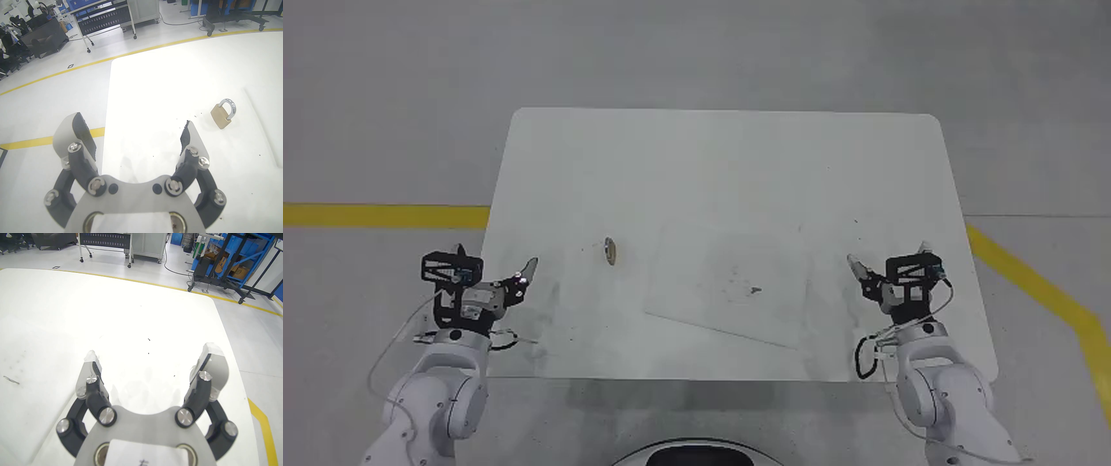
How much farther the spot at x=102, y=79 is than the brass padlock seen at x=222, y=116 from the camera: 4.7 feet.
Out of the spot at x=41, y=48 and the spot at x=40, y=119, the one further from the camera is the spot at x=41, y=48.
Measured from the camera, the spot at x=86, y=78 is 5.8 feet away.
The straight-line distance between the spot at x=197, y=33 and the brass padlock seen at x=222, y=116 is 7.9 feet.
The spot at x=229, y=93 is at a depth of 0.8 feet.
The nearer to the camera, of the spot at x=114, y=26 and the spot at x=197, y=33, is the spot at x=197, y=33.
